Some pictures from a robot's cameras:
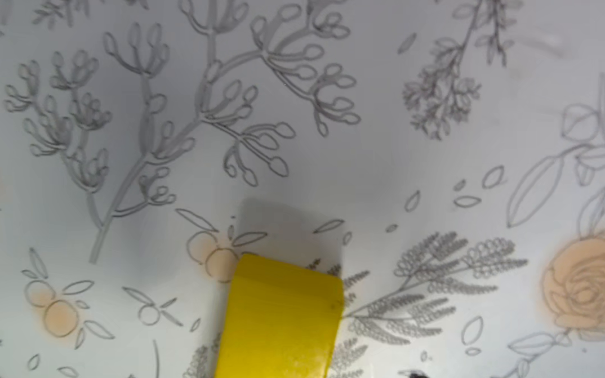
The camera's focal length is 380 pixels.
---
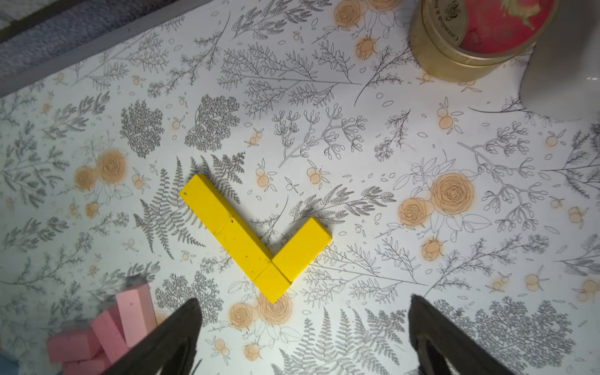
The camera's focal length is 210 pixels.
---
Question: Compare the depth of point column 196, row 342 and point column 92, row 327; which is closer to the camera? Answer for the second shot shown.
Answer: point column 196, row 342

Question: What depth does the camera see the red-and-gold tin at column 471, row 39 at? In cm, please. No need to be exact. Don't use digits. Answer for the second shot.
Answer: seventeen centimetres

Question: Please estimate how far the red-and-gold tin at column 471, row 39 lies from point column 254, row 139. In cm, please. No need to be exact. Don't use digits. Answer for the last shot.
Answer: twenty-one centimetres

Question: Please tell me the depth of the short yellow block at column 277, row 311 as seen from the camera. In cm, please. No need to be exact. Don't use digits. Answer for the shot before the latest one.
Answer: ten centimetres

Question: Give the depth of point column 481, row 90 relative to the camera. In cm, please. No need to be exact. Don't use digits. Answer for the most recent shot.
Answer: twenty-one centimetres

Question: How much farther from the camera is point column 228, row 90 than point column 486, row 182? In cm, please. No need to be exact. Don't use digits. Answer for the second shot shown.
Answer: three centimetres

